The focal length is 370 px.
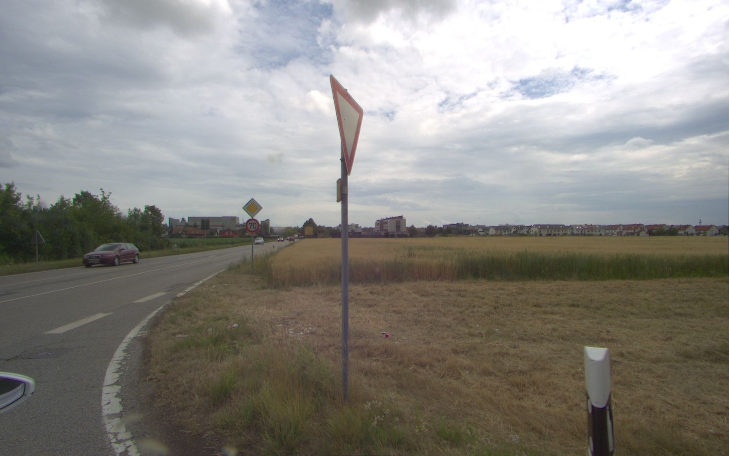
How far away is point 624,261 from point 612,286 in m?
4.25

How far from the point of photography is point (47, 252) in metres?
31.4

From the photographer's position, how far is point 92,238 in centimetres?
3807

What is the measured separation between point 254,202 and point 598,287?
13.2m

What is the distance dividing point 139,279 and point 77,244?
1104 inches

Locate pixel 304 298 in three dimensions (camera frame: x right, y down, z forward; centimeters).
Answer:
(-153, 154, 944)

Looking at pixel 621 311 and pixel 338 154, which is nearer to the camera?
pixel 338 154

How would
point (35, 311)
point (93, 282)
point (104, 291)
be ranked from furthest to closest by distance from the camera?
point (93, 282) > point (104, 291) > point (35, 311)

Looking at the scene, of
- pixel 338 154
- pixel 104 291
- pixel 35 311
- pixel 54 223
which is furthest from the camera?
pixel 54 223

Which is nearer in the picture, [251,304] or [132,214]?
[251,304]

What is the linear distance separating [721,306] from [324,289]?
1003 cm

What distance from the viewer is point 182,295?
32.5 feet

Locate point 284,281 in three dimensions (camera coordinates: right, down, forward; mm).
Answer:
(-2764, 1515, 12781)

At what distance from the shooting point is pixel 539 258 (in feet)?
49.5

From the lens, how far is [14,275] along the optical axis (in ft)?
57.2

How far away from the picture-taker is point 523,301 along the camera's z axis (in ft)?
30.4

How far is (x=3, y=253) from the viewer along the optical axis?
89.4 ft

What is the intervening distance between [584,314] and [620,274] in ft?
29.3

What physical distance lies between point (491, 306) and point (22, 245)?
3727 centimetres

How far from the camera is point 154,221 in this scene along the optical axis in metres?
57.4

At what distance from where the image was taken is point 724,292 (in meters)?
11.2

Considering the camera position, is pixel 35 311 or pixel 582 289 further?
pixel 582 289

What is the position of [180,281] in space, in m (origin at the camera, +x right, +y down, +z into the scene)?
(-6.64, 1.59, 13.38)
